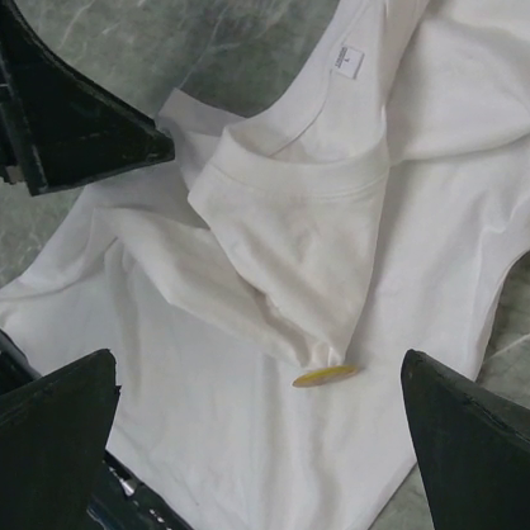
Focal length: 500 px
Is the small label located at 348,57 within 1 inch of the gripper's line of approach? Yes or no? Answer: no
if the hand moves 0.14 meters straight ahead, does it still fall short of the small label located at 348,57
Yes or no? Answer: yes
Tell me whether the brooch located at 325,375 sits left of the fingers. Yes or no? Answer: no
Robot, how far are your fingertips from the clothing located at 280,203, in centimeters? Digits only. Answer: 16.5
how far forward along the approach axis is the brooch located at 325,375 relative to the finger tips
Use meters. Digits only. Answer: 0.085
